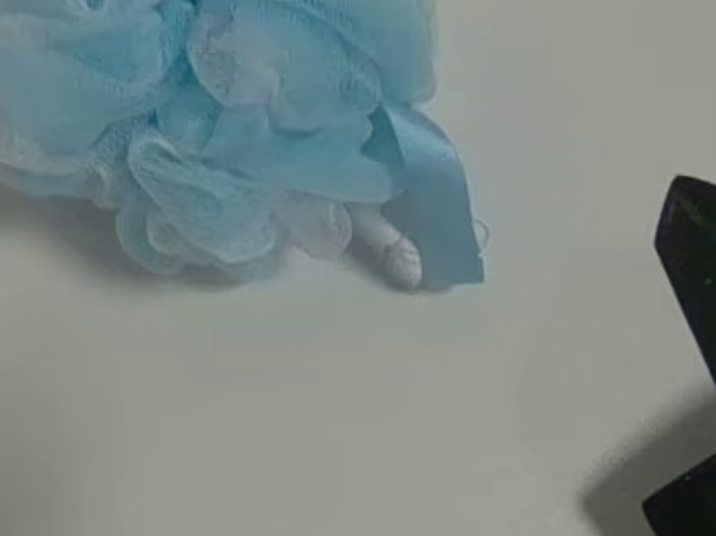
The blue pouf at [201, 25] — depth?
Seen from the camera, the blue pouf at [201, 25] lies at a depth of 11 inches.
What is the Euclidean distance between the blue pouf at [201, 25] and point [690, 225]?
Point [690, 225] lies at a distance from the blue pouf at [201, 25] of about 7 inches.
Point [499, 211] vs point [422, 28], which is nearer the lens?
Measured from the camera, the closer of point [499, 211] and point [422, 28] is point [422, 28].
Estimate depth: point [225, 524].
From the viewpoint of this photo, point [225, 524] is 13 inches away.
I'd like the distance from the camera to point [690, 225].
The estimated depth of point [690, 225] from the camera is 5 inches.
